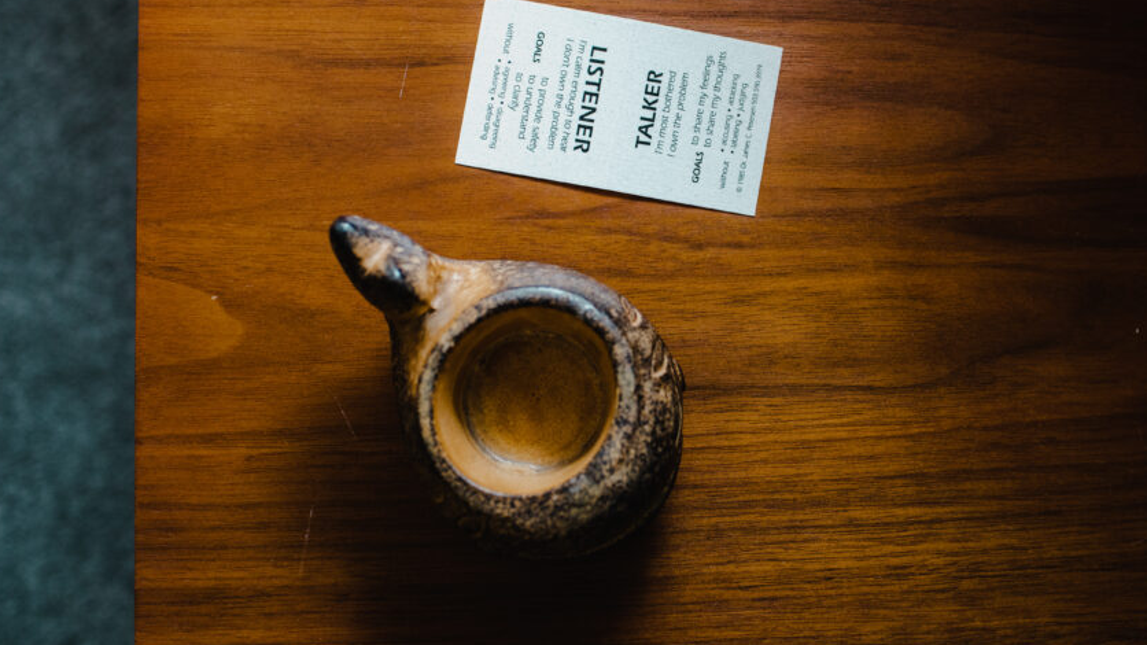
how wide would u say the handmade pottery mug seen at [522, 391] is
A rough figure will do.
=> 7 cm
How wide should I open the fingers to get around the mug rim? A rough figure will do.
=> 6 cm
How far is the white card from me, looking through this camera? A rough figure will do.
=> 37 cm
